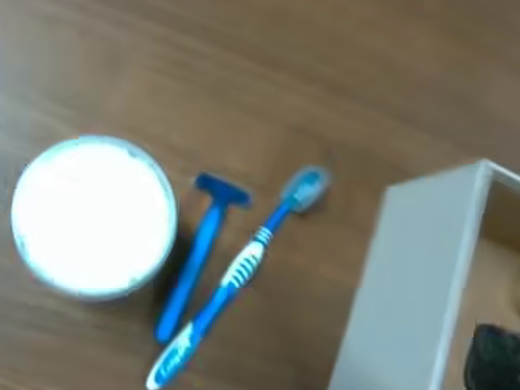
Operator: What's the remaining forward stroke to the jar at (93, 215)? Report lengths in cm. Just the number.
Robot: 14.6
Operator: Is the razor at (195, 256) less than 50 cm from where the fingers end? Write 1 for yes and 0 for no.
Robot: 1
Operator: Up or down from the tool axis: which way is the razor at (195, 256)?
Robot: down
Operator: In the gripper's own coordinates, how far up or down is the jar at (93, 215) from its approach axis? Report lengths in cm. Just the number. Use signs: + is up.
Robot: -5.9
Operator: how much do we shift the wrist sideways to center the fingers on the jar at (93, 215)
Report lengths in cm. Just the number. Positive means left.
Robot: +6.8
